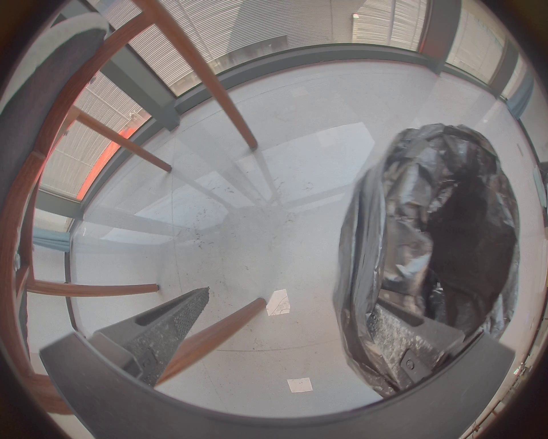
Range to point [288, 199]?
Point [288, 199] sits about 355 millimetres away.
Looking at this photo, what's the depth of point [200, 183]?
428 millimetres.
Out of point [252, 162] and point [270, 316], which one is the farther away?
Point [252, 162] is further.
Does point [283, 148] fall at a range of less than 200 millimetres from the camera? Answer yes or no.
no
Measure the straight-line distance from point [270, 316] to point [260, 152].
Around 427 millimetres.
